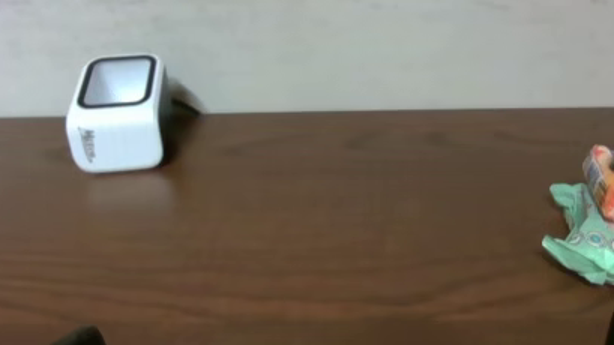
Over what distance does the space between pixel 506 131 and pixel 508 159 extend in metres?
0.073

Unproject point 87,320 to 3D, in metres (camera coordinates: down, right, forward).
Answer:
(0.100, -0.147, 0.338)

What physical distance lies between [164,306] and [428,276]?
0.188 metres

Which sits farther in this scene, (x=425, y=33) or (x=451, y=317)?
(x=425, y=33)

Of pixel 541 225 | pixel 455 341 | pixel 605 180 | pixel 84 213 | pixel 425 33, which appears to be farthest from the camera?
pixel 425 33

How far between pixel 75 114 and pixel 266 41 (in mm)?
225

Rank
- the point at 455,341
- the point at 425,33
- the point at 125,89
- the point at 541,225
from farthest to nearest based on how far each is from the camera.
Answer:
the point at 425,33, the point at 125,89, the point at 541,225, the point at 455,341

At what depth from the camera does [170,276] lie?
37.0 cm

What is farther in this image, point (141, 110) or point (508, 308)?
point (141, 110)

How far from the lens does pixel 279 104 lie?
62.3 cm

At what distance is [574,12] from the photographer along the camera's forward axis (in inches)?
21.41

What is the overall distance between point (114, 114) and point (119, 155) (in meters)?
0.041

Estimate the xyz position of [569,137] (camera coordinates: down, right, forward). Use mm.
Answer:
(-40, 297, 527)

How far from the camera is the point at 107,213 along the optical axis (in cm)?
44.9

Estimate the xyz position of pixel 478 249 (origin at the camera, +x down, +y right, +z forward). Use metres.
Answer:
(0.061, 0.135, 0.373)

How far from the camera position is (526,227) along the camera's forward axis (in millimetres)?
391

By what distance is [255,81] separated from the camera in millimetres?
610

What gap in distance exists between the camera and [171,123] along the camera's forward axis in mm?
617

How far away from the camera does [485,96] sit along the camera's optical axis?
600mm

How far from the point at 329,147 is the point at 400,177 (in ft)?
0.320

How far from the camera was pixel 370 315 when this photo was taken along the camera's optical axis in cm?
32.2

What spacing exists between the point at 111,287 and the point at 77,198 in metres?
0.145

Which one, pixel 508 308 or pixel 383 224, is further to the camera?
pixel 383 224
